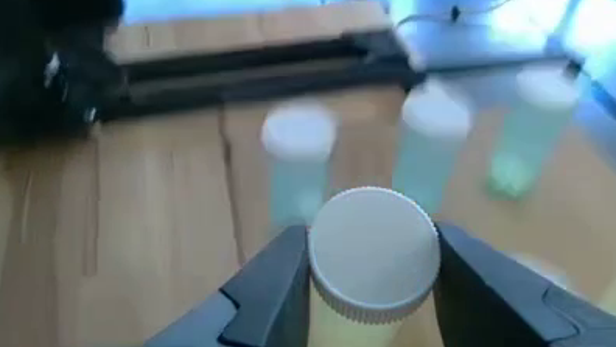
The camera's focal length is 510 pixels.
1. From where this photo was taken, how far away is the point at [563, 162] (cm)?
About 27.0 centimeters from the camera.
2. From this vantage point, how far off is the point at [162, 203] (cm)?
Roughly 42.8 centimeters.
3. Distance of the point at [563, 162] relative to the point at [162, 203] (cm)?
roughly 30.7 centimeters
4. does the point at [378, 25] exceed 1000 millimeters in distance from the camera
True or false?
false
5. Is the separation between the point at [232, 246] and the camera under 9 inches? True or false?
false
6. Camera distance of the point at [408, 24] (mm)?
2316 millimeters or so.
